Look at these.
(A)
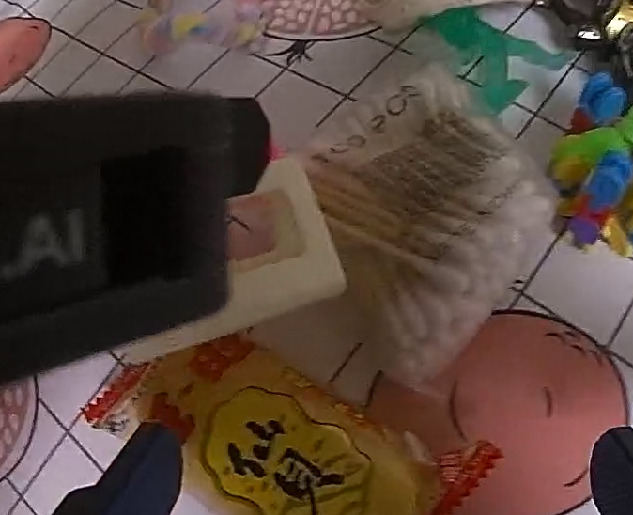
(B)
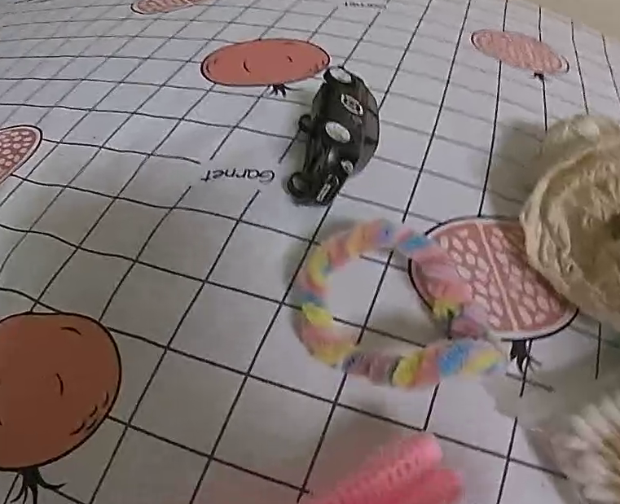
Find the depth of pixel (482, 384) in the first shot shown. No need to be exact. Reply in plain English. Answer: Measured from the camera, pixel (482, 384) in the first shot shown is 15 centimetres away.
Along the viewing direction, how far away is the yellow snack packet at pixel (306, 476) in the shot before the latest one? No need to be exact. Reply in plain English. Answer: The yellow snack packet at pixel (306, 476) in the shot before the latest one sits 12 centimetres from the camera.
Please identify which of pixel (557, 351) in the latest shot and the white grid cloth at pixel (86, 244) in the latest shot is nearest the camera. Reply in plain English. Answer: Checking pixel (557, 351) in the latest shot against the white grid cloth at pixel (86, 244) in the latest shot, the one with less depth is pixel (557, 351) in the latest shot.
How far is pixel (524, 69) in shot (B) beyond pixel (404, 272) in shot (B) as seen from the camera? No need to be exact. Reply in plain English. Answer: Seen from the camera, pixel (524, 69) in shot (B) lies further off than pixel (404, 272) in shot (B) by about 11 centimetres.
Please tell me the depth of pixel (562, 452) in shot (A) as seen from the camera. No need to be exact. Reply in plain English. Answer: The range from the camera to pixel (562, 452) in shot (A) is 14 centimetres.
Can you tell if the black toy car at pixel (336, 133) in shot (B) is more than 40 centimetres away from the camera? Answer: No
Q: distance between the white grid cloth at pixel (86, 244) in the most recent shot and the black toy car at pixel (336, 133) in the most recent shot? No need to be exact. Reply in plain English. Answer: The direct distance between the white grid cloth at pixel (86, 244) in the most recent shot and the black toy car at pixel (336, 133) in the most recent shot works out to 11 centimetres.
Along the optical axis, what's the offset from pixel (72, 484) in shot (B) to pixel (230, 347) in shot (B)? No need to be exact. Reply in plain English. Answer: Taking pixel (72, 484) in shot (B) as the reference, pixel (230, 347) in shot (B) is farther away by 3 centimetres.
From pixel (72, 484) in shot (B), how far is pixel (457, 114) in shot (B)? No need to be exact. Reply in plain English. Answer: distance from pixel (72, 484) in shot (B) to pixel (457, 114) in shot (B) is roughly 24 centimetres
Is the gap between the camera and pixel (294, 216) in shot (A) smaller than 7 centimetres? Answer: No
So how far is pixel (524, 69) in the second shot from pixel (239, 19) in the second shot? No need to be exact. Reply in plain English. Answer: The real-world distance between pixel (524, 69) in the second shot and pixel (239, 19) in the second shot is approximately 19 centimetres.
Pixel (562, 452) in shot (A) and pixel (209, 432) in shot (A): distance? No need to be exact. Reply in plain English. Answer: The segment joining pixel (562, 452) in shot (A) and pixel (209, 432) in shot (A) has a length of 9 centimetres.
